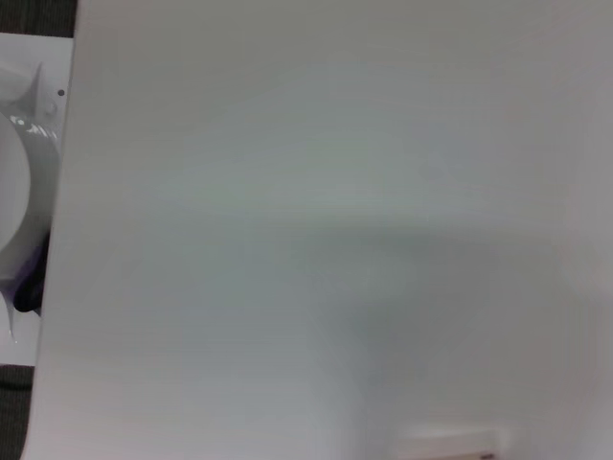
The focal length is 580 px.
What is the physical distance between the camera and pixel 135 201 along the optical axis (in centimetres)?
19.1

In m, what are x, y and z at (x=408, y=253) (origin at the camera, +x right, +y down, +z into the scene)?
(0.032, 0.007, 0.191)

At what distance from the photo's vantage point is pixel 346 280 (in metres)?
0.191

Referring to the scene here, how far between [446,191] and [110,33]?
0.404 ft

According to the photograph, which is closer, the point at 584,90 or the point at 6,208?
the point at 584,90

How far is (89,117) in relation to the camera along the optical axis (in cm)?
19.3

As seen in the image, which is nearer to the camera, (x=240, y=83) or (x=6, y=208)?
(x=240, y=83)

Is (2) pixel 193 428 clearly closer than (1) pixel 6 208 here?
Yes

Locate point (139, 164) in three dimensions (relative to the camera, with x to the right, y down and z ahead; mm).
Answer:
(-57, -22, 192)

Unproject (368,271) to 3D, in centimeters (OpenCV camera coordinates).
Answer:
(1.8, 1.3, 19.1)

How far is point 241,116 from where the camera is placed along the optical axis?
0.634ft

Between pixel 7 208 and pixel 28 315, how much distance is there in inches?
6.07

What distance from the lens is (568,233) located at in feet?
0.630

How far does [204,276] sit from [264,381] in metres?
0.040

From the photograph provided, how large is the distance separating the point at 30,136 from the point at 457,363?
557 millimetres

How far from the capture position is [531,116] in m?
0.194

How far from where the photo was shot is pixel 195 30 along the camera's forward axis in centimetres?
19.5

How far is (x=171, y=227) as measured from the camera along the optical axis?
0.627ft

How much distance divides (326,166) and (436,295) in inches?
2.20

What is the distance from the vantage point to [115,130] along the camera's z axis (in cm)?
19.2
